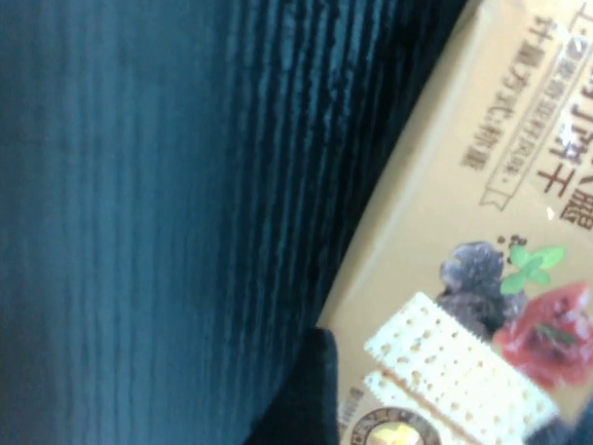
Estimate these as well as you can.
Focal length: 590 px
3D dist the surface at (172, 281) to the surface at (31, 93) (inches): 2.0
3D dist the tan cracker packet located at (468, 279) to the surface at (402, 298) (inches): 0.5
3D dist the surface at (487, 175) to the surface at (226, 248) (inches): 2.3
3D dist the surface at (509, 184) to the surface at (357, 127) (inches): 1.3
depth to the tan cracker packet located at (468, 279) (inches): 4.2
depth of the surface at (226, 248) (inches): 5.1
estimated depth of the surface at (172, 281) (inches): 5.3
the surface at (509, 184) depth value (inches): 3.9
